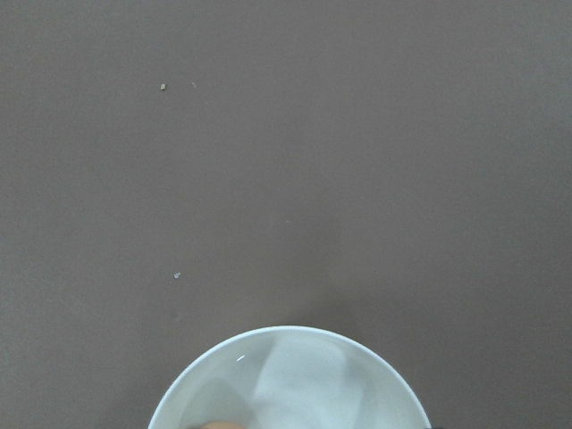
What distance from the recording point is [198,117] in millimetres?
223

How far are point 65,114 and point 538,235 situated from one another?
26.0 cm

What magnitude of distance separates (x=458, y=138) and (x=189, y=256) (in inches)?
6.15

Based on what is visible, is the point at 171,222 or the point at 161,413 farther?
the point at 171,222

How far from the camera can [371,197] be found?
0.723 feet

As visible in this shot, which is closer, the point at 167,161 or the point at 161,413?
the point at 161,413

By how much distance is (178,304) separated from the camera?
0.708 ft

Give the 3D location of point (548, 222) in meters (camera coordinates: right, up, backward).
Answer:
(0.139, -0.003, -0.220)

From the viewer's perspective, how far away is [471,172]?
0.222m

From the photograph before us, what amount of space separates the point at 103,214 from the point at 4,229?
0.052 m

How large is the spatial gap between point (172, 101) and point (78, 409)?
167mm

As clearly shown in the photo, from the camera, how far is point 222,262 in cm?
21.7

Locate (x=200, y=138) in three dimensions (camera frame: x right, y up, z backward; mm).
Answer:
(-46, 42, -222)

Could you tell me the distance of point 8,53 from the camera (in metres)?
0.224

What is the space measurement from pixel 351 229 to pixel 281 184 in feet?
0.144

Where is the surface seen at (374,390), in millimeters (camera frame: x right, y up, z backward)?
(43, -85, -203)

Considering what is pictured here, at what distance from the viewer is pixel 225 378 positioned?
21.0 centimetres

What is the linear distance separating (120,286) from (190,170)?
71 mm

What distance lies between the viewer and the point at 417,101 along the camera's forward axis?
224 mm

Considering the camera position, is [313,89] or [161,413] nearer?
[161,413]

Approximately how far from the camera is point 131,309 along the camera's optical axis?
21.5 cm
